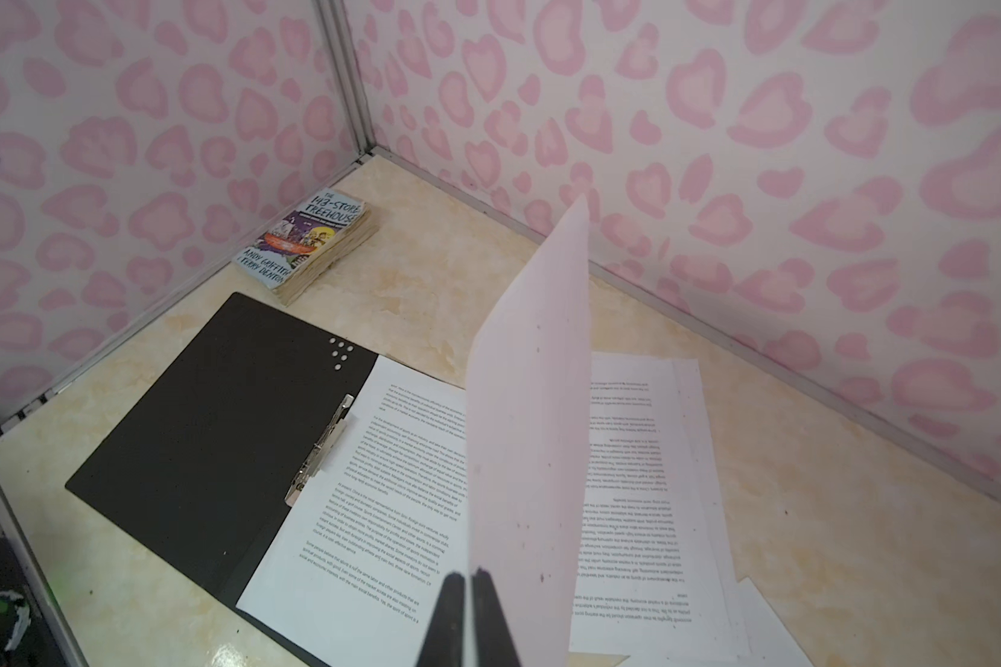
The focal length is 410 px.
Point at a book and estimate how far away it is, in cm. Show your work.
Location: (297, 247)
Edges: (260, 280), (357, 199)
Apparent span = √((357 - 260)² + (280 - 199)²) = 126 px
Physical span ≈ 19.5 cm
Depth = focal length × physical span / apparent span = 410 × 19.5 / 126 = 63.5 cm
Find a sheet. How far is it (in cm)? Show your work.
Location: (651, 601)
Edges: (653, 653), (671, 364)
Apparent span = √((671 - 653)² + (653 - 364)²) = 290 px
Physical span ≈ 29.7 cm
Depth = focal length × physical span / apparent span = 410 × 29.7 / 290 = 42.0 cm
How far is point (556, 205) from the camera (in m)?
0.609
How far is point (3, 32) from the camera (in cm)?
42.6
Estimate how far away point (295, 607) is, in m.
0.408
